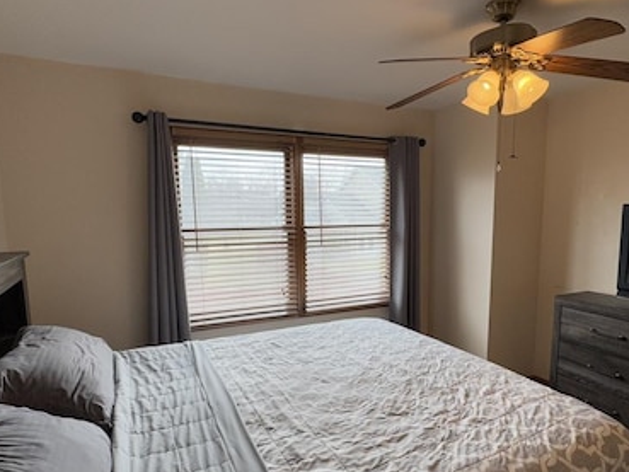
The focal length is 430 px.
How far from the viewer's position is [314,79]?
3099 millimetres

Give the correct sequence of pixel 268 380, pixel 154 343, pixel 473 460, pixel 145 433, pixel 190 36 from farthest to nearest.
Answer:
pixel 154 343 > pixel 190 36 > pixel 268 380 > pixel 145 433 > pixel 473 460

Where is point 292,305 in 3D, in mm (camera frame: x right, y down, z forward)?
(-159, 594, 3585)

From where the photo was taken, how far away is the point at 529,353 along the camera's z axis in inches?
138

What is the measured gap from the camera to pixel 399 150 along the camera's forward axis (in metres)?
3.67

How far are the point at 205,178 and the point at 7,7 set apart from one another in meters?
1.38

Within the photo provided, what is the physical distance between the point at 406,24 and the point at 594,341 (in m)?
2.18

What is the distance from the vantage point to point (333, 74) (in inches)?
117

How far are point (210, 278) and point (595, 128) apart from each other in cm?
306

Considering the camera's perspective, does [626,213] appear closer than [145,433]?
No

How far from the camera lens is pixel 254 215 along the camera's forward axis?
11.2 feet

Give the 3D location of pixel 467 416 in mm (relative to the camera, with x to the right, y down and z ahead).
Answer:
(596, 698, 1559)

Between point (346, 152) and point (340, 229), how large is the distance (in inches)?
25.1

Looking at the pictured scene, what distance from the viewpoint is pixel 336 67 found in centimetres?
284

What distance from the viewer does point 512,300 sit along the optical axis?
3400 millimetres

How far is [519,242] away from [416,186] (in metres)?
0.97

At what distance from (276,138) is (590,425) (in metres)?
2.74

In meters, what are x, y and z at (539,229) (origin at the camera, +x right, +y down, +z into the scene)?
(1.91, -0.05, 3.48)

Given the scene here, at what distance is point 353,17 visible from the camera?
83.8 inches

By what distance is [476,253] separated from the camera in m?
3.44

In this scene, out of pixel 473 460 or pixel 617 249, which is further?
pixel 617 249

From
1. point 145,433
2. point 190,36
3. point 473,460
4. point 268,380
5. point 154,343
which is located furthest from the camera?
point 154,343

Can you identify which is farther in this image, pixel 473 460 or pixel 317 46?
pixel 317 46
